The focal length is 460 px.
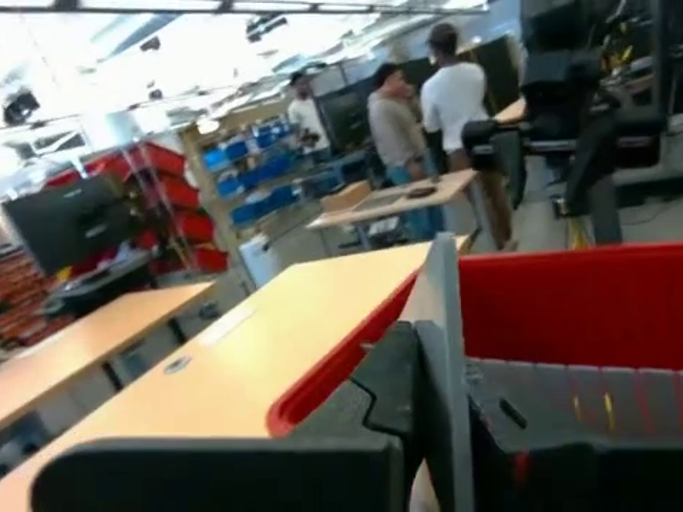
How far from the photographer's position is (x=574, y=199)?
404 millimetres

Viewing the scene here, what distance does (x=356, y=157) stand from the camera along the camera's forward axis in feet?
13.22

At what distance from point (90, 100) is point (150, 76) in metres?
0.59

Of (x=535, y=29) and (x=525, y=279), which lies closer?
(x=535, y=29)

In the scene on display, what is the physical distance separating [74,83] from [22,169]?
93.4 cm

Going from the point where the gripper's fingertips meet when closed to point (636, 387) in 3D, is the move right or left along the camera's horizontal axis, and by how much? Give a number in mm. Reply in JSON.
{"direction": "right", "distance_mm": 264}

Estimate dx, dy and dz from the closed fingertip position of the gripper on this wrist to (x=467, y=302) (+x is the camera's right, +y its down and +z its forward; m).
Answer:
(0.207, 0.062, 0.697)

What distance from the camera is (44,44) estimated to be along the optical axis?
4.25 meters

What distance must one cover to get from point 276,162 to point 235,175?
0.47 meters

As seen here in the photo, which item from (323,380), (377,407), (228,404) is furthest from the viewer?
(228,404)

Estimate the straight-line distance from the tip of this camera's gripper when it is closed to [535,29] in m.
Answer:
0.45

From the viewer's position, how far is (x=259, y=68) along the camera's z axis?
4.92 m

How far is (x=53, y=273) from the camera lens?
98.33 inches

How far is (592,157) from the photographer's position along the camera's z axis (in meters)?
0.41

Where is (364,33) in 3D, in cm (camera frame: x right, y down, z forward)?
(26.9, -247.9, 512.7)

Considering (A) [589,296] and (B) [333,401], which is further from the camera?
(A) [589,296]

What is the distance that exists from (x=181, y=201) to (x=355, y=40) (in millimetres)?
2622

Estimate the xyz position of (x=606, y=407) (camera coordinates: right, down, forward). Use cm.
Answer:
(27.0, 15.4, 44.5)

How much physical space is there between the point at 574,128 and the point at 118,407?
1170 mm

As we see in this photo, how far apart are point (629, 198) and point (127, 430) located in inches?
49.97

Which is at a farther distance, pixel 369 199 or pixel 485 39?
pixel 485 39

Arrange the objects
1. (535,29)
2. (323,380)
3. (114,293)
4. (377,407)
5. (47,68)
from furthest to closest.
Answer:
(47,68)
(114,293)
(323,380)
(535,29)
(377,407)

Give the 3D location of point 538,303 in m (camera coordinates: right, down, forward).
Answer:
(0.317, 0.077, 0.718)

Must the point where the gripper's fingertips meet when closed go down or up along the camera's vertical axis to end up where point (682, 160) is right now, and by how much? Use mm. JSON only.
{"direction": "up", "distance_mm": 246}

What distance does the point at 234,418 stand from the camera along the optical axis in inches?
35.68

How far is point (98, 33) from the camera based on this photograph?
14.267 feet

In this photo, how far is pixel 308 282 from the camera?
5.019 ft
